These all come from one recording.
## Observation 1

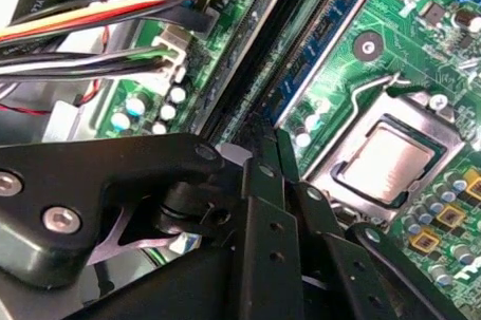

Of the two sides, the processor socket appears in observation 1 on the right.
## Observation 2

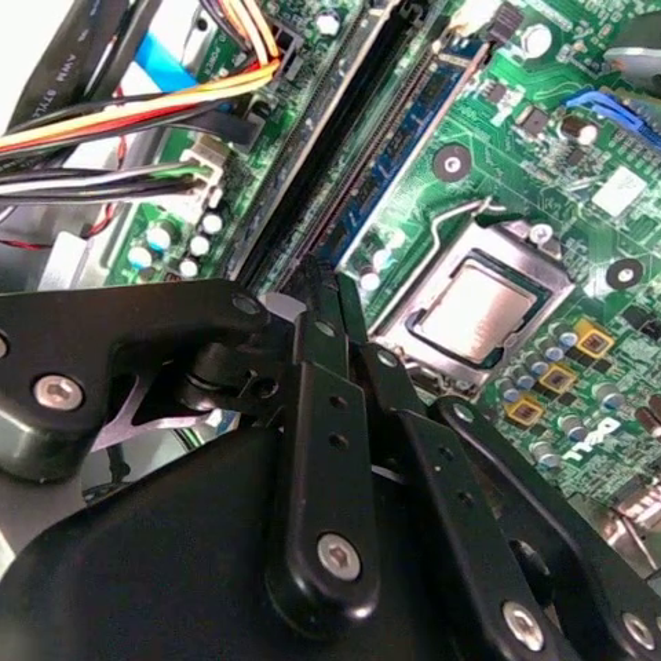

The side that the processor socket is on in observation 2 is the right.
